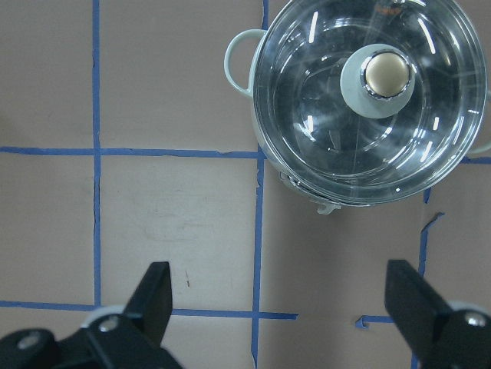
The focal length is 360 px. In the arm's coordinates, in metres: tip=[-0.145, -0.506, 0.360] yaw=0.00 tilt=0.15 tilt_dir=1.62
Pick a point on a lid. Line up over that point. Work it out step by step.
Lid: at (370, 86)
Where the gripper would land: (267, 195)
Offset right in the picture ≈ 0.088 m
Offset up in the picture ≈ 0.112 m
Picture right, in the arm's axes = (cos(yaw), sin(yaw)) = (cos(0.00), sin(0.00)) = (1.000, 0.000)
Picture up, in the arm's axes = (-sin(yaw), cos(yaw)) = (0.000, 1.000)
Move = offset right × picture right + offset up × picture up = 0.088 × (1.000, 0.000) + 0.112 × (0.000, 1.000) = (0.088, 0.112) m
Target = tip + move = (-0.145, -0.506) + (0.088, 0.112) = (-0.057, -0.394) m
Distance to move = √(0.088² + 0.112²) = 0.142 m
Lined up before the move (within 0.02 m)? 0.142 ≥ 0.02, so no
